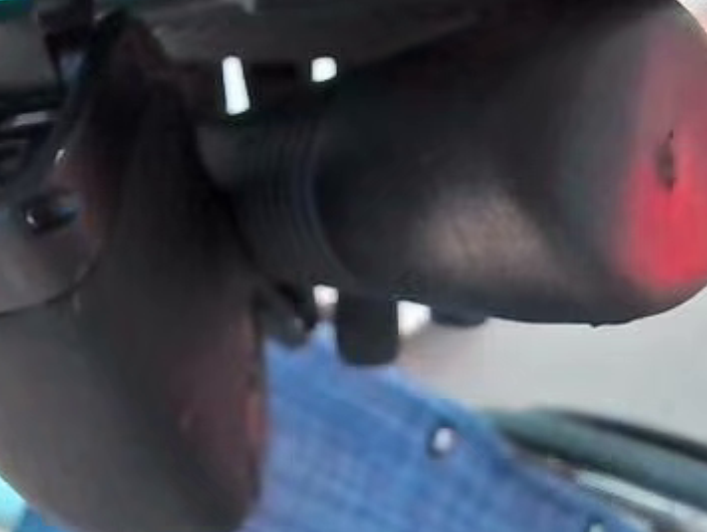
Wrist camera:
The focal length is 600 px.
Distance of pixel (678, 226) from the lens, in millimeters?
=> It's 76 millimeters away.
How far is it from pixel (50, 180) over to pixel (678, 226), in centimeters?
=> I'd say 7.2 centimeters.
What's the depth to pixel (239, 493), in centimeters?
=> I'd estimate 9.2 centimeters.
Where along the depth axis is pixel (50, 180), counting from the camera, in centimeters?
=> 5.8 centimeters.
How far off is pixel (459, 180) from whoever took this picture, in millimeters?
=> 76 millimeters or so.
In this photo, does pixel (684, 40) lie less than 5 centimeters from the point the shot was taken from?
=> Nope.
